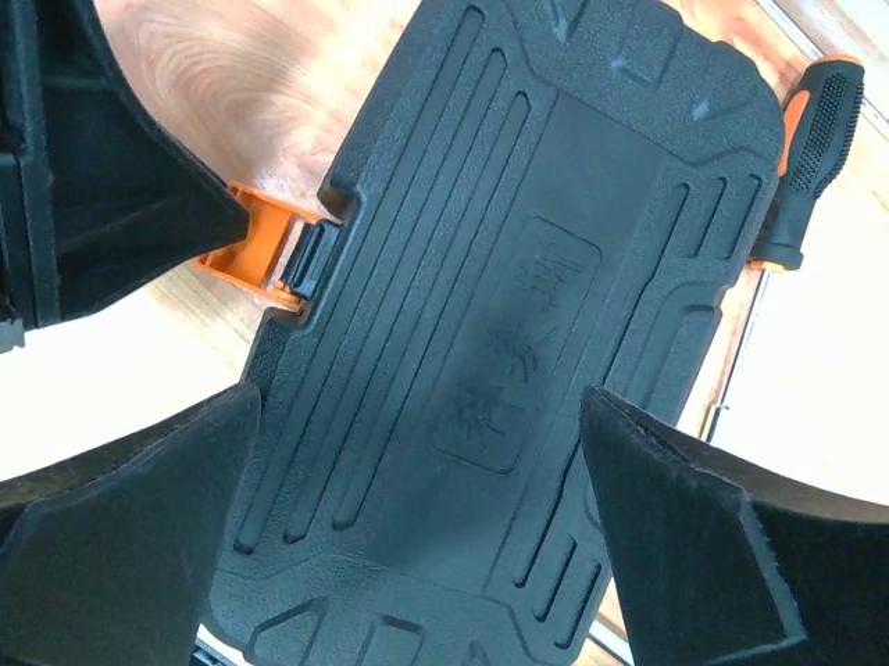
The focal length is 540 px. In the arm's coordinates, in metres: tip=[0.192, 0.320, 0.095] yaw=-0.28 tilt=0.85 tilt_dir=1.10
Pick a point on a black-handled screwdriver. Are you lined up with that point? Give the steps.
Black-handled screwdriver: pixel (823, 111)
Going straight down, the gripper lands at: (409, 393)
Error right in the picture ≈ 0.186 m
Error up in the picture ≈ 0.112 m
Picture right, in the arm's axes = (cos(yaw), sin(yaw)) = (cos(-0.28), sin(-0.28)) = (0.961, -0.276)
Picture up, in the arm's axes = (-sin(yaw), cos(yaw)) = (0.276, 0.961)
Move = error right · picture right + error up · picture up = 0.186 · (0.961, -0.276) + 0.112 · (0.276, 0.961) = (0.210, 0.056) m
New position = tip + move = (0.192, 0.320) + (0.210, 0.056) = (0.402, 0.376) m
Distance to move = √(0.210² + 0.056²) = 0.217 m
Lined up (within 0.02 m)? 0.217 ≥ 0.02, so no
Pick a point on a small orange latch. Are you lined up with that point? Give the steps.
Small orange latch: pixel (247, 262)
Going straight down, the gripper lands at: (409, 393)
Error right in the picture ≈ -0.054 m
Error up in the picture ≈ 0.043 m
Picture right, in the arm's axes = (cos(yaw), sin(yaw)) = (cos(-0.28), sin(-0.28)) = (0.961, -0.276)
Picture up, in the arm's axes = (-sin(yaw), cos(yaw)) = (0.276, 0.961)
Move = error right · picture right + error up · picture up = -0.054 · (0.961, -0.276) + 0.043 · (0.276, 0.961) = (-0.040, 0.056) m
New position = tip + move = (0.192, 0.320) + (-0.040, 0.056) = (0.152, 0.376) m
Distance to move = √((-0.040)² + 0.056²) = 0.069 m
Lined up (within 0.02 m)? 0.069 ≥ 0.02, so no
